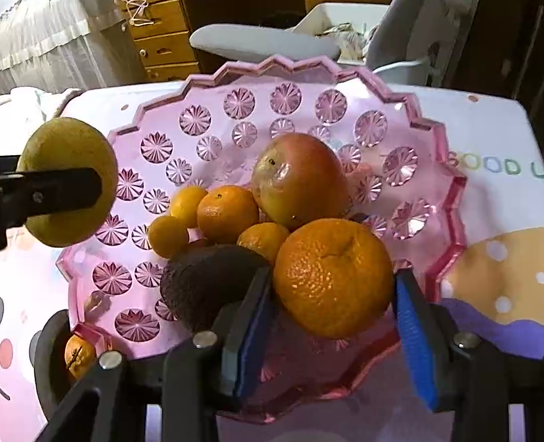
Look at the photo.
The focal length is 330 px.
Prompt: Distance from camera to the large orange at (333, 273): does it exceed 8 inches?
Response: no

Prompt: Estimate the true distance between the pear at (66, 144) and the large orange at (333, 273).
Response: Around 5 inches.

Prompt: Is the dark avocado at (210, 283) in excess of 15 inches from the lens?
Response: no

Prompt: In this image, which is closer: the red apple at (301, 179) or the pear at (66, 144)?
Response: Should be the pear.

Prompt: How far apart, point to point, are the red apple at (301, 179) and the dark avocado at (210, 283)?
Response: Looks like 3 inches.

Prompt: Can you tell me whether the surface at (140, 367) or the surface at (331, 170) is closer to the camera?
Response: Pretty sure it's the surface at (140, 367).

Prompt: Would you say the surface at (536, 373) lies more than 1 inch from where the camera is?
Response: yes

